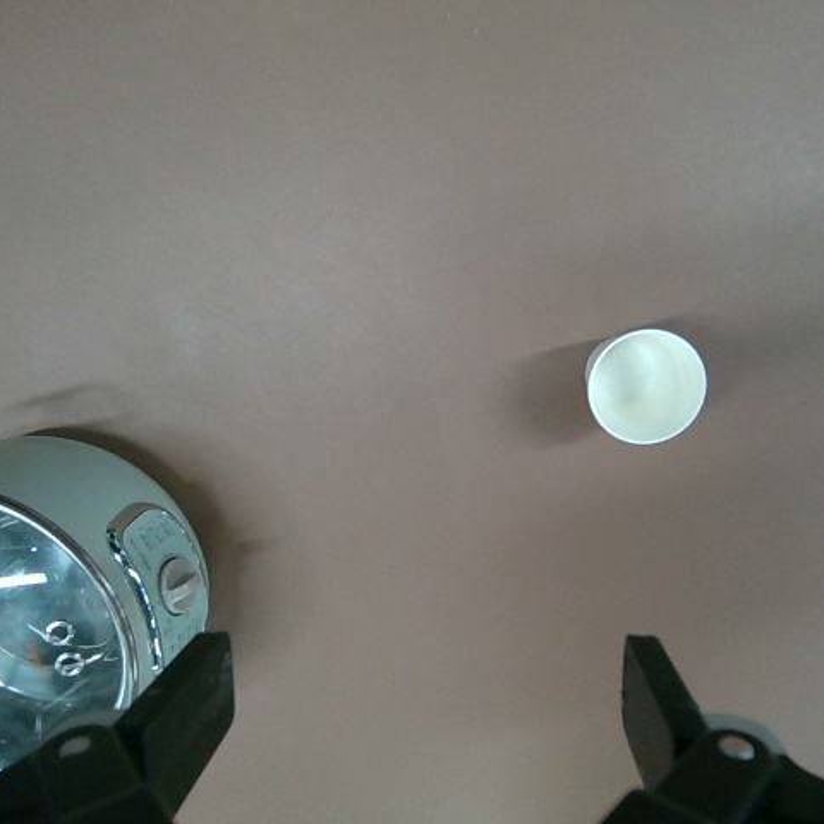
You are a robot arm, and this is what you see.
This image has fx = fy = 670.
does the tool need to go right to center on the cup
Yep
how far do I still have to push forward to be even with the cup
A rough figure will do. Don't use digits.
Thirty-six centimetres
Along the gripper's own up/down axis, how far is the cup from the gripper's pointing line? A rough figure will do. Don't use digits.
Up by six centimetres
